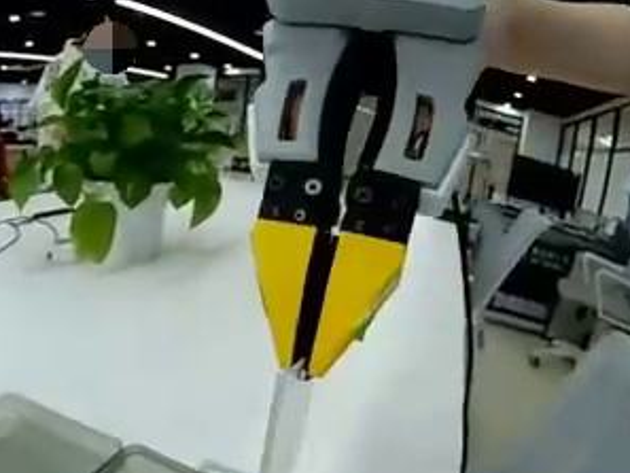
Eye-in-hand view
1. Is distance camera to the spot at pixel [289, 7] smaller than 66 mm? Answer in JSON.
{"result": false}
2. Looking at this photo, is the spot at pixel [325, 98] or the spot at pixel [51, 264] farther from where the picture was taken? Answer in JSON.
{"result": "spot at pixel [51, 264]"}
3. In the actual world, the spot at pixel [586, 321] is how far from the spot at pixel [435, 459]? In millimetres, please. Answer in JSON.
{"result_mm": 2517}
4. From the camera's point of view, how much farther is the spot at pixel [503, 115] than the spot at pixel [435, 459]? In millimetres, please. Answer in JSON.
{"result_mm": 5113}
5. I need to know which of the spot at pixel [586, 321] and the spot at pixel [429, 423] is farther from the camera. Answer in JSON.
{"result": "spot at pixel [586, 321]"}
